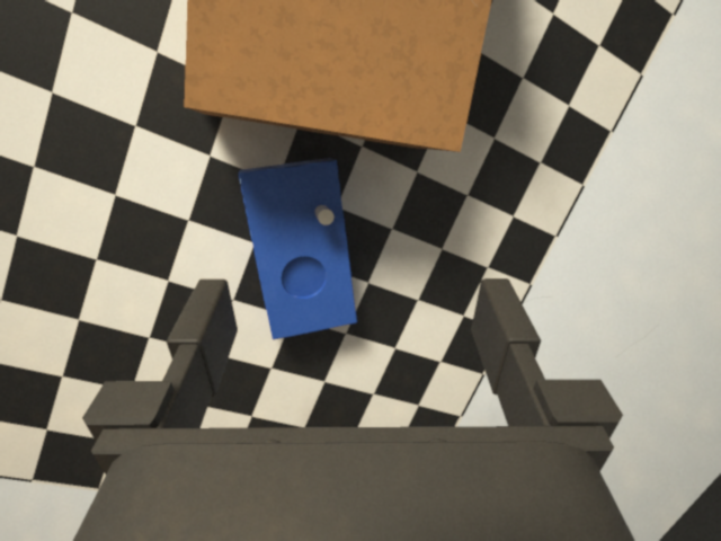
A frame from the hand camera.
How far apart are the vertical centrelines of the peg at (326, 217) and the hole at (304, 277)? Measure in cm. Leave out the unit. 3.3
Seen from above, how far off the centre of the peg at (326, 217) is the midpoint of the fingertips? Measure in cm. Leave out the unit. 2.1
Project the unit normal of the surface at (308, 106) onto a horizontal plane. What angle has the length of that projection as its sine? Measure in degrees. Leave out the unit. 0
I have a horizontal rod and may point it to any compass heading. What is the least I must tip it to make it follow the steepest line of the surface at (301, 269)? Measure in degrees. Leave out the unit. 0
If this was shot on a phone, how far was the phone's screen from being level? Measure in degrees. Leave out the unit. 22
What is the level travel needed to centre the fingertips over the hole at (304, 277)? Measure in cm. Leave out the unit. 1.6
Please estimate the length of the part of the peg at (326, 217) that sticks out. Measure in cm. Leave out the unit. 1.3
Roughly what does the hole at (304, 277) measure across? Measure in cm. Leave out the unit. 2.2
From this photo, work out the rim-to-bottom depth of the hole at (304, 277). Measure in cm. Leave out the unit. 0.3
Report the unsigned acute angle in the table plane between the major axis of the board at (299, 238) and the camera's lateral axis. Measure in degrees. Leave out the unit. 83
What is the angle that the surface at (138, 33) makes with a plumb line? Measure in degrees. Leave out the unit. 90
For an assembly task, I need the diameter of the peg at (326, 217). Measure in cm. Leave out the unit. 0.7
